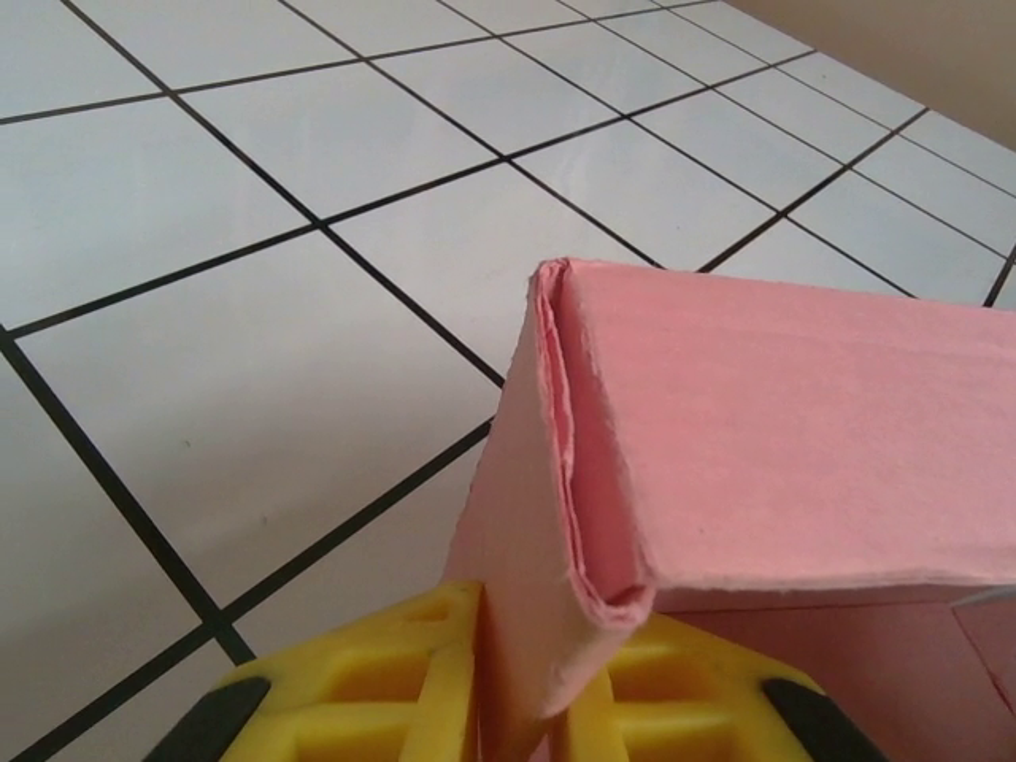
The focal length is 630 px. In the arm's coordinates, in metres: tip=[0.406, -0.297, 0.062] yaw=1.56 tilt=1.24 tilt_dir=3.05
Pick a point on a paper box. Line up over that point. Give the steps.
Paper box: pixel (773, 464)
Where the gripper would land: (514, 613)
Offset right in the picture: about 0.012 m
Offset up in the picture: about -0.007 m (measured in the arm's xy plane; from this camera angle, the point appears above the landing spot)
Picture right, in the arm's axes = (cos(yaw), sin(yaw)) = (cos(1.56), sin(1.56)) = (0.011, 1.000)
Picture up, in the arm's axes = (-sin(yaw), cos(yaw)) = (-1.000, 0.011)
Move = offset right * picture right + offset up * picture up = 0.012 * (0.011, 1.000) + (-0.007) * (-1.000, 0.011) = (0.007, 0.012) m
Target = tip + move = (0.406, -0.297) + (0.007, 0.012) = (0.413, -0.285) m
Distance to move = sqrt(0.007^2 + 0.012^2) = 0.014 m
Lined up to begin with (within 0.02 m)? 0.014 < 0.02, so yes
